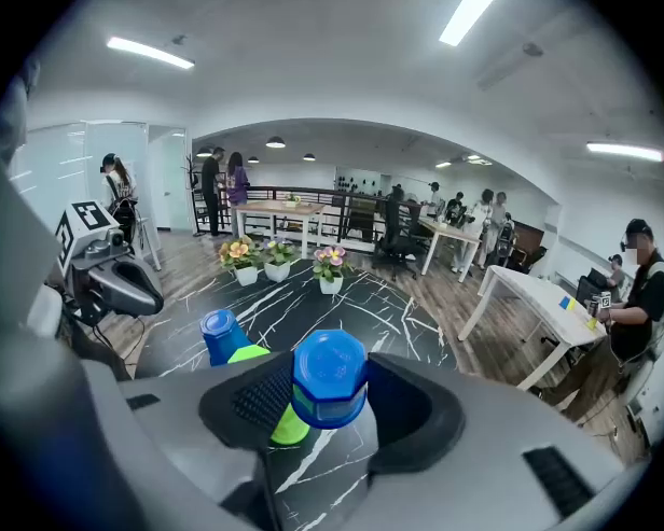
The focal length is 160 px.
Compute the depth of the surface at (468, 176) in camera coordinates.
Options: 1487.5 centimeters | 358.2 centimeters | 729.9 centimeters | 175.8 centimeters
358.2 centimeters

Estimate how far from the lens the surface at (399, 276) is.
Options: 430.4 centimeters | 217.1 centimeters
217.1 centimeters

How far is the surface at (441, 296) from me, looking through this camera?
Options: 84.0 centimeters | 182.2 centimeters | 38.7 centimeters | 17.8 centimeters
182.2 centimeters

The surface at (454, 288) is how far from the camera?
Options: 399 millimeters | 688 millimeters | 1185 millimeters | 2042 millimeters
2042 millimeters

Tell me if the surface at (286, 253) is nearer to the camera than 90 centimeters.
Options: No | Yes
Yes

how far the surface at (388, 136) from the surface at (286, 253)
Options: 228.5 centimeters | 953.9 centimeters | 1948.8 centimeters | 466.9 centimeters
466.9 centimeters

